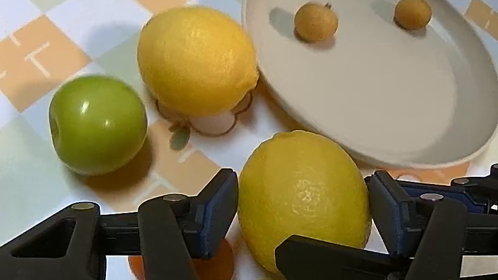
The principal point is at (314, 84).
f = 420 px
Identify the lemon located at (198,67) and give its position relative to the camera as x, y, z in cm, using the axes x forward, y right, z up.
[18.8, -4.7, 0.6]
